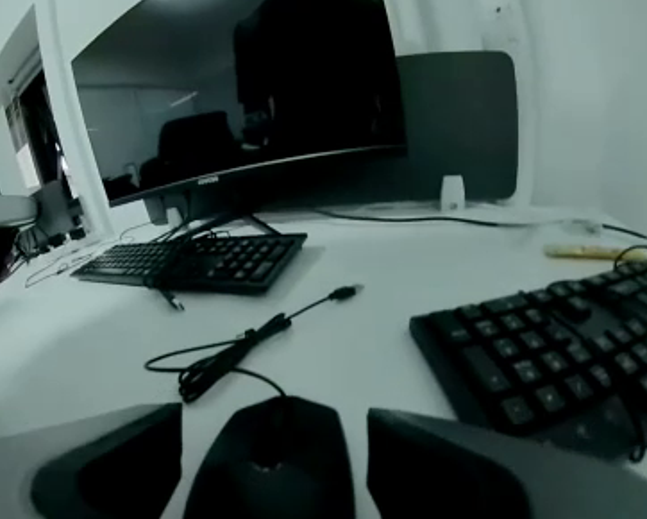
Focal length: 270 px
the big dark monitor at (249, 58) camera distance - 330 mm
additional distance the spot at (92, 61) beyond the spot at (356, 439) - 237 mm
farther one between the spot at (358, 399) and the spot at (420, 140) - the spot at (420, 140)
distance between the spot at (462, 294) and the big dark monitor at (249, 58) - 399 mm
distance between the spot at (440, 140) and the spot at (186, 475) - 517 mm
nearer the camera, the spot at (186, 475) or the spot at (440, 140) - the spot at (186, 475)
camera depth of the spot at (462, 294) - 235 mm
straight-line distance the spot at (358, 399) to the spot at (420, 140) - 422 mm
